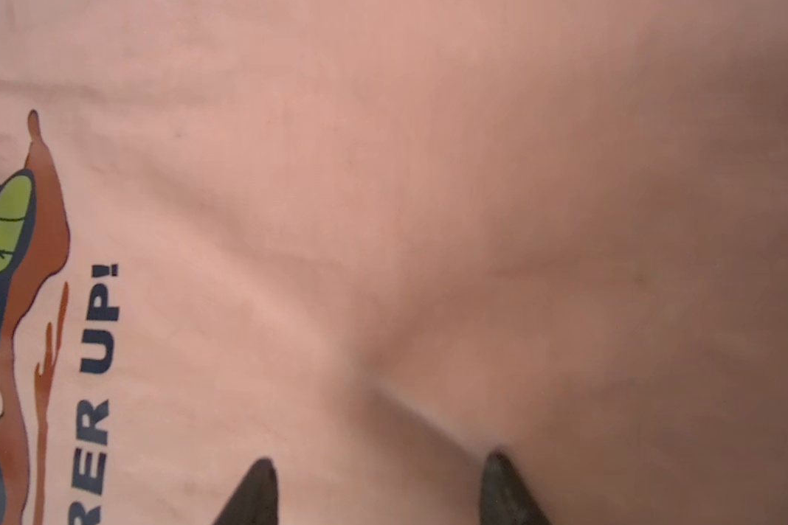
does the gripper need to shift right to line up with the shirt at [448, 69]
yes

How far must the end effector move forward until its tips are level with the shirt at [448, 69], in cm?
5.1 centimeters

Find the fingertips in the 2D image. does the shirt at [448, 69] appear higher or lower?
higher

